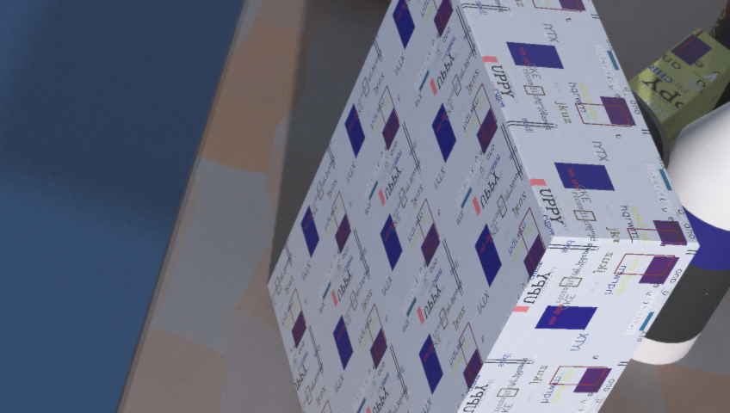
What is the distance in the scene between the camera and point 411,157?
2.874ft

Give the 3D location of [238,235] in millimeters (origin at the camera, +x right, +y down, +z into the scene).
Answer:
(-56, 13, 1028)

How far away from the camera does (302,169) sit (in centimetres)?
107.1

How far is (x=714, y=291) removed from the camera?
40.41 inches

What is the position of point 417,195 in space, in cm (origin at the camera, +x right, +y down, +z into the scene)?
(1.9, -0.4, 86.9)

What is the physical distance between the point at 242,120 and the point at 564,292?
1.060 feet

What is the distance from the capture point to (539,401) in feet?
2.743

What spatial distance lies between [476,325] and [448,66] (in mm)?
99

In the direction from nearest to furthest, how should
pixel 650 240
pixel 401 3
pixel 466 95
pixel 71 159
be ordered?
pixel 650 240
pixel 466 95
pixel 401 3
pixel 71 159

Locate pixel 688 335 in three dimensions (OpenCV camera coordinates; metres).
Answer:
(0.146, 0.058, 1.047)

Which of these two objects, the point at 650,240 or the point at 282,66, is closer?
the point at 650,240

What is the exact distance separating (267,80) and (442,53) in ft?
0.864

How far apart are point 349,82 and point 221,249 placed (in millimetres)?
144

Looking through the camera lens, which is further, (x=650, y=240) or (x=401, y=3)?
(x=401, y=3)

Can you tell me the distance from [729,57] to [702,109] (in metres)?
0.028

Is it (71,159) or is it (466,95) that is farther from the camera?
(71,159)

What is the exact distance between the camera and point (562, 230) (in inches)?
30.38

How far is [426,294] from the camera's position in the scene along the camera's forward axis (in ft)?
2.814

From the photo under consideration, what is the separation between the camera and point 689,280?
3.338ft

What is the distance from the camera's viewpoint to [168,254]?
1.008m

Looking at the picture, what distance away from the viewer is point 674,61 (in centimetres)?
110.6

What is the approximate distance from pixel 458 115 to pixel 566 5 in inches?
2.43

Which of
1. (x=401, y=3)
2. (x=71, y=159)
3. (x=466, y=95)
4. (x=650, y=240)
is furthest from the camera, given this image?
(x=71, y=159)
